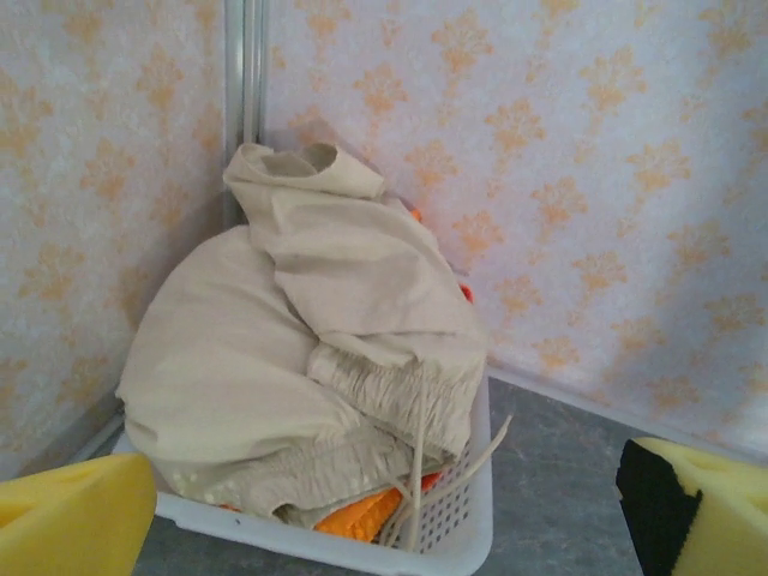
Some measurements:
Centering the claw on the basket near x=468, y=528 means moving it 59 mm to the right and 219 mm down.
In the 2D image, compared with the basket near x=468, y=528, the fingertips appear higher.
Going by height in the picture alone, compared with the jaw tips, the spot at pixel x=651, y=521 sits lower.
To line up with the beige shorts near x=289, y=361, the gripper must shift left.
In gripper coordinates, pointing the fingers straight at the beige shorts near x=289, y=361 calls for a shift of 76 mm to the left and 146 mm down.
